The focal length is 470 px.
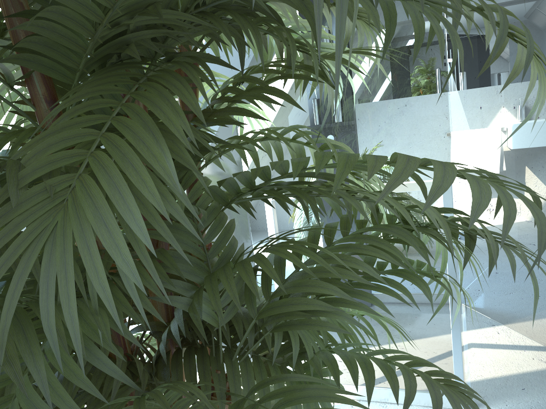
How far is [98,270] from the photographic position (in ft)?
0.96

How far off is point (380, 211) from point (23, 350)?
4.82 ft

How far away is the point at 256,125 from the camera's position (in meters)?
1.78

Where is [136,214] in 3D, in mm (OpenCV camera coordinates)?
(-94, 7, 327)

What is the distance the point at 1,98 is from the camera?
18.3 inches

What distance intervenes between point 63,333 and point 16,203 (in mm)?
98

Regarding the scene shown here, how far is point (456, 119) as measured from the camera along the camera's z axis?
2.43 m

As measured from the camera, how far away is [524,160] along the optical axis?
203 centimetres

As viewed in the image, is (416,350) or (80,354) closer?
(80,354)

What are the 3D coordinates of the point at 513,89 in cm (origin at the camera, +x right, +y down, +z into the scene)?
(103, -49, 203)

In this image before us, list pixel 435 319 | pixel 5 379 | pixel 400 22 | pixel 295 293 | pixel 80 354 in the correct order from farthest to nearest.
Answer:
pixel 435 319
pixel 400 22
pixel 295 293
pixel 5 379
pixel 80 354

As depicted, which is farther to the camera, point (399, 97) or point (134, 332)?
point (399, 97)

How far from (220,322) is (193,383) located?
7 cm

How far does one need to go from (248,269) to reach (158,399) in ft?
0.45

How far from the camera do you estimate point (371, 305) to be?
5.78ft

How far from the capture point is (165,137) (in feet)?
1.54

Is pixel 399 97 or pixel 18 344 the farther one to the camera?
pixel 399 97

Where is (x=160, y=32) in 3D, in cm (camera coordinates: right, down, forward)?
(-11, -17, 47)

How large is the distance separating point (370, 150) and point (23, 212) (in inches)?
57.0

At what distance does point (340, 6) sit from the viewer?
0.20 meters

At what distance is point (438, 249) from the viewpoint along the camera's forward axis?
75 cm

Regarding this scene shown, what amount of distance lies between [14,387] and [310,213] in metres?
1.35

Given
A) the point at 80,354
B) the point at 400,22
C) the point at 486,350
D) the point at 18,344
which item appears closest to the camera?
the point at 80,354
